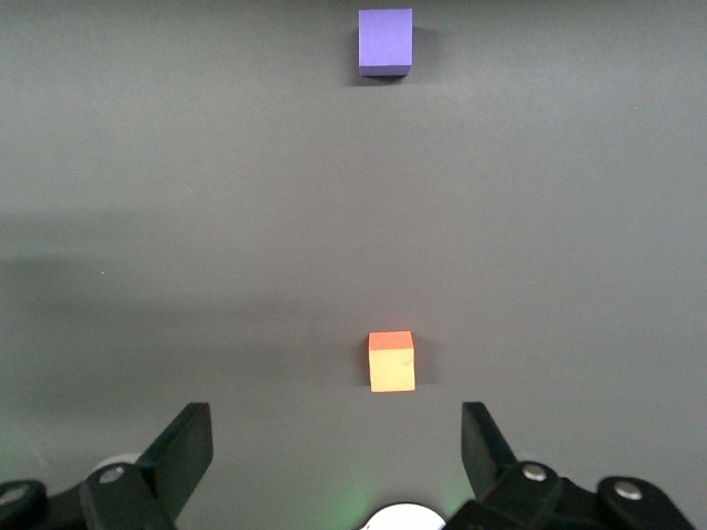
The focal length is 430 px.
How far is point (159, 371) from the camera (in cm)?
66.0
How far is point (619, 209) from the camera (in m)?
0.576
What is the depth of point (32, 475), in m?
0.710
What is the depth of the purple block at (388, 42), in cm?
49.6
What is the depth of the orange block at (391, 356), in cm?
60.1
